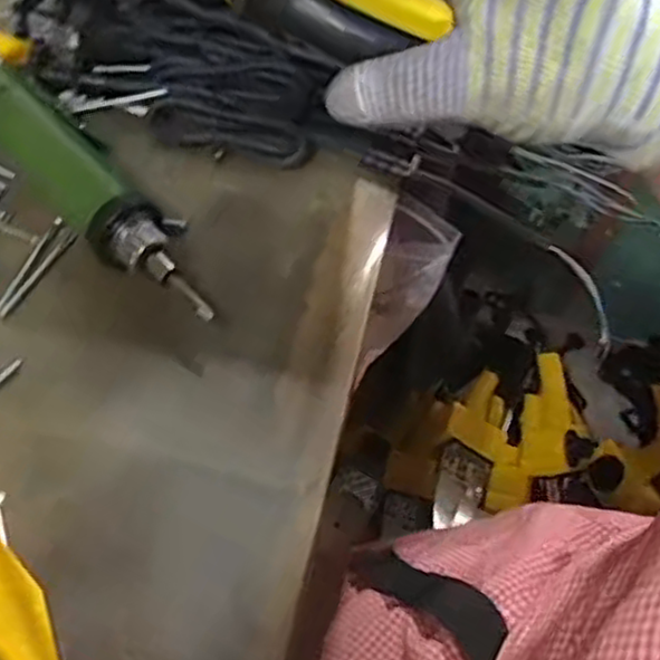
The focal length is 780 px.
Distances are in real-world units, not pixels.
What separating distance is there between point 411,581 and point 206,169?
0.924ft

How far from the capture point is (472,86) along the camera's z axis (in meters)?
0.261

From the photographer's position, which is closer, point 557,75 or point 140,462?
point 557,75

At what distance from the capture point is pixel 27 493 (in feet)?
1.101

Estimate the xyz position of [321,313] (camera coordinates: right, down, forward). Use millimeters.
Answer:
(-6, -8, 420)

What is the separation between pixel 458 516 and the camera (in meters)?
1.027

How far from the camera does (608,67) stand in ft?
0.868

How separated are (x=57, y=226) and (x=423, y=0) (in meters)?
0.240

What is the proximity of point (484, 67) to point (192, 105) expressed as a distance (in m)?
0.288

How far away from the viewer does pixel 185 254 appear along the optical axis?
1.458ft

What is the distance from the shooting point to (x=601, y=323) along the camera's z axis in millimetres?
1489

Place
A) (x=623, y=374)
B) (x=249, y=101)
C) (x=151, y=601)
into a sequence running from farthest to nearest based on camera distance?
1. (x=623, y=374)
2. (x=249, y=101)
3. (x=151, y=601)

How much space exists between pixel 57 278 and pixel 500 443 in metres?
0.829

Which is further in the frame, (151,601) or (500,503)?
(500,503)

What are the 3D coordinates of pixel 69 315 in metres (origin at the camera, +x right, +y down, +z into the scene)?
(-0.137, -0.007, 0.401)

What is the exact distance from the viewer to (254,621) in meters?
0.316

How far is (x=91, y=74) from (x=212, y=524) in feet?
1.042

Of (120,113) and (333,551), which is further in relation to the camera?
(333,551)

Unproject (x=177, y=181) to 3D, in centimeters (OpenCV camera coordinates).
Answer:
(-9.4, -8.9, 47.5)

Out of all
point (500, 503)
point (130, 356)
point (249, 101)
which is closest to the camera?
point (130, 356)

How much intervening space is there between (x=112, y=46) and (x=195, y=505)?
1.048ft

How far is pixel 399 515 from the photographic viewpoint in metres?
1.062

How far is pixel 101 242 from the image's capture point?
0.405 metres
